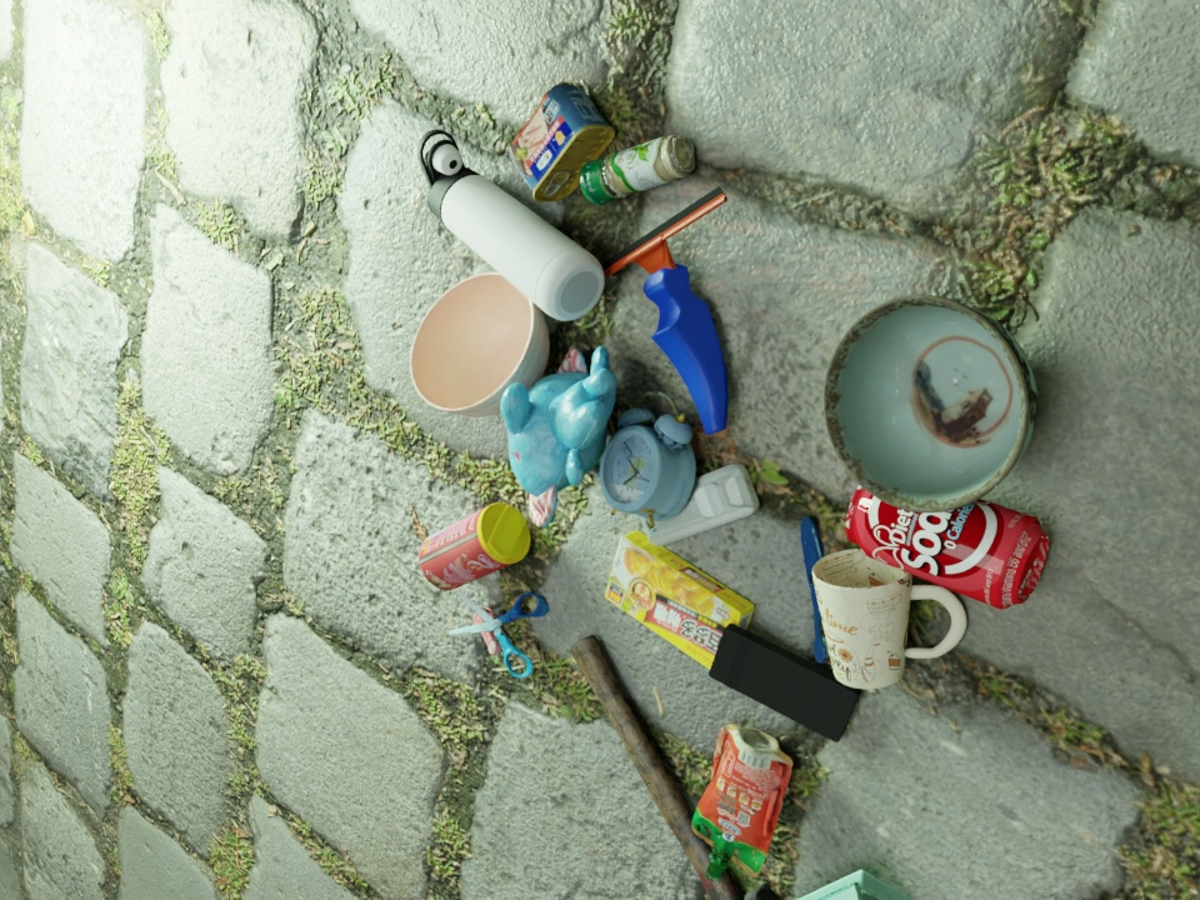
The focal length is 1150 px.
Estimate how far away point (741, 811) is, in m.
1.064
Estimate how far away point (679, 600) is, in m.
1.097
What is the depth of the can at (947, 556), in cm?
89.4
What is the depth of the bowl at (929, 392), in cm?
86.2
